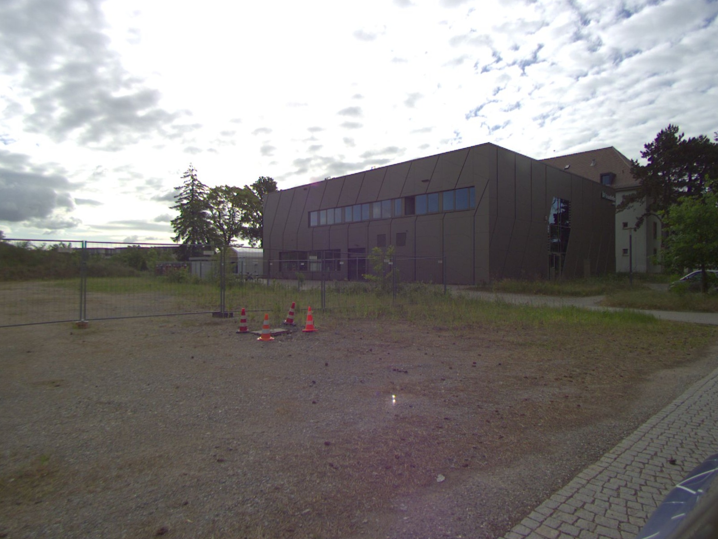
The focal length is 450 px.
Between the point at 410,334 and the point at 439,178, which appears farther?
the point at 439,178

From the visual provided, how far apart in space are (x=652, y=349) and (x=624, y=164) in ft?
219

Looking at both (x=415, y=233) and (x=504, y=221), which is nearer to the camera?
(x=504, y=221)

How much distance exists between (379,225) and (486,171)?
1086 centimetres

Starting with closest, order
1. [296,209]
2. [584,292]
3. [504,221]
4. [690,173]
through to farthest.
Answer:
[584,292]
[504,221]
[296,209]
[690,173]

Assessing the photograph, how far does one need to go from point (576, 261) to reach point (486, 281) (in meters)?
19.6

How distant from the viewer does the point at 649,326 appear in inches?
472

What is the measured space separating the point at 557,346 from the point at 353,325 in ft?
14.7

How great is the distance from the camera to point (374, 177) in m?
40.2

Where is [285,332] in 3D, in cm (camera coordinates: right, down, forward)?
(-155, 128, 933)

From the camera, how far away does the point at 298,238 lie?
48369 millimetres

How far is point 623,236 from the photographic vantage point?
62.0m

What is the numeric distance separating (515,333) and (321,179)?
122 ft

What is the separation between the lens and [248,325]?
9.67 m

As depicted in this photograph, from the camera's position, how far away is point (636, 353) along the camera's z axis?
27.0 feet

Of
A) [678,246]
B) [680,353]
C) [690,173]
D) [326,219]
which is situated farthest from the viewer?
[690,173]

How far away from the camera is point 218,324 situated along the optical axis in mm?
10674

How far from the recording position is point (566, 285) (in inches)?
1000

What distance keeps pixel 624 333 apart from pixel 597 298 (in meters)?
12.3

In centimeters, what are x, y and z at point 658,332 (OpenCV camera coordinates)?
(719, 147, 1127)

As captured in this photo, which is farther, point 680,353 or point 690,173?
point 690,173

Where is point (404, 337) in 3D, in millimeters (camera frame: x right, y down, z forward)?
(922, 1365, 9340)

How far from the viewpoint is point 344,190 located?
43.3 metres
